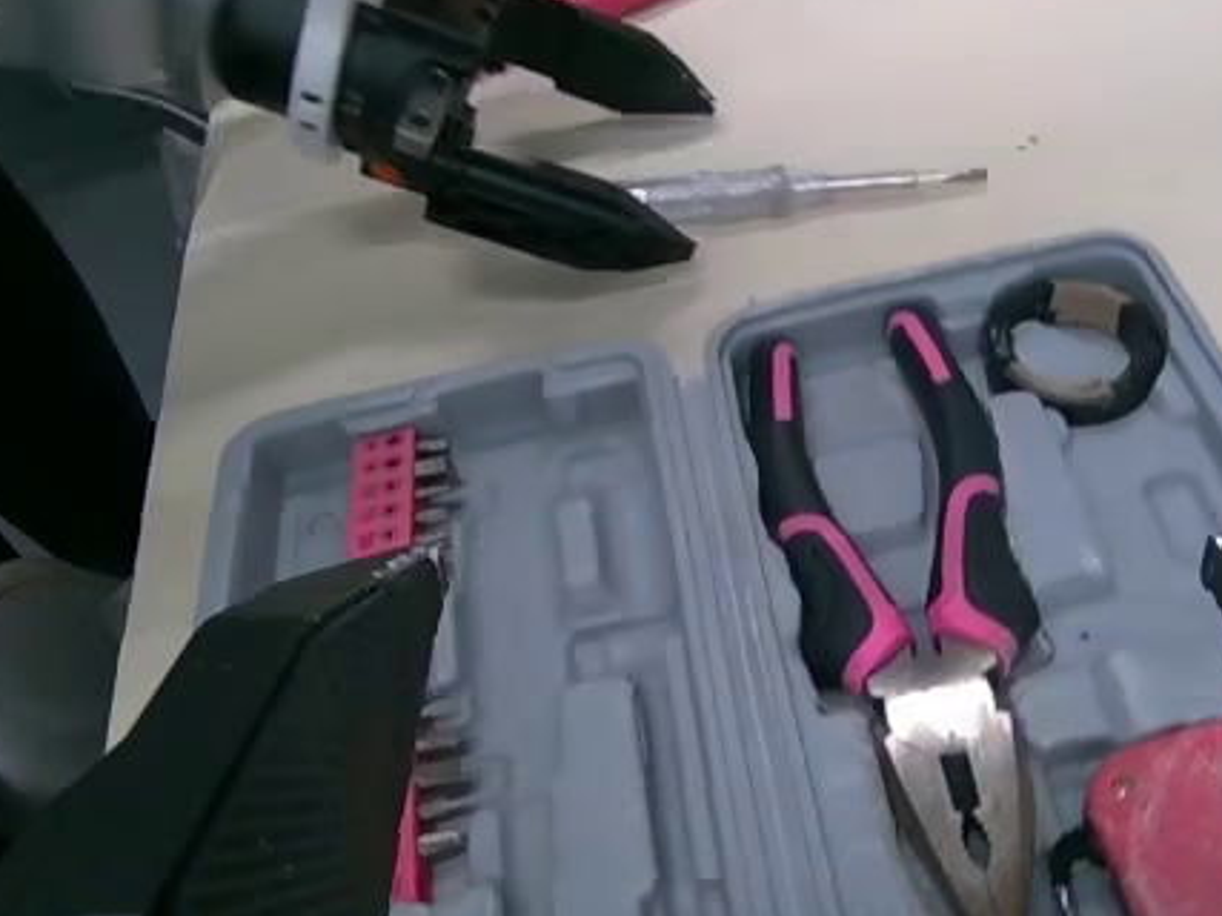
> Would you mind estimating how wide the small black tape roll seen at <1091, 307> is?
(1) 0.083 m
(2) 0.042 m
2
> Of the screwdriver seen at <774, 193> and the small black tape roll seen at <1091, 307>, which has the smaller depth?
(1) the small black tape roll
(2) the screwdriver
1
